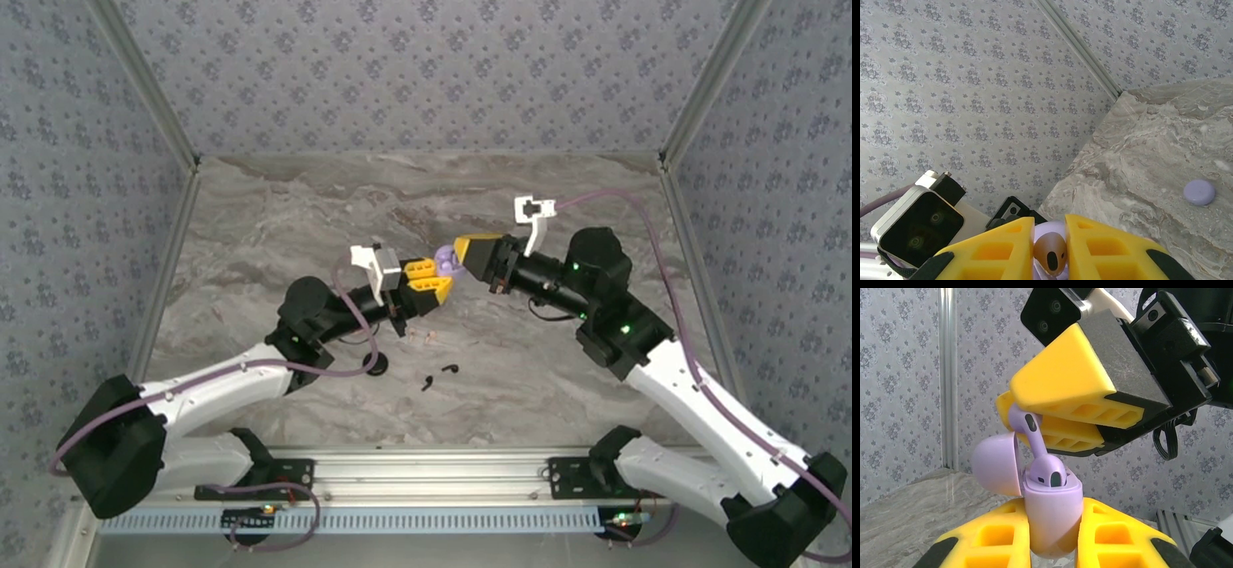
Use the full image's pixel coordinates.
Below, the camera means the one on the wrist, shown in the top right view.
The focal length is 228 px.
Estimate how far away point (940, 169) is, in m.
0.677
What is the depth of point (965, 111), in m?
0.697
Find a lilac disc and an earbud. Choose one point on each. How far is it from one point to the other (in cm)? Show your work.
Lilac disc: pixel (1198, 192), depth ≈ 40.3 cm
Earbud: pixel (1049, 255), depth ≈ 8.8 cm
Difference in the image plane ≈ 27.5 cm
Depth difference = 40.3 - 8.8 = 31.5 cm
Straight-line distance = √(difference in the image plane² + depth difference²) = √(27.5² + 31.5²) = 41.8 cm
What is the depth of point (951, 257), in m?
0.061
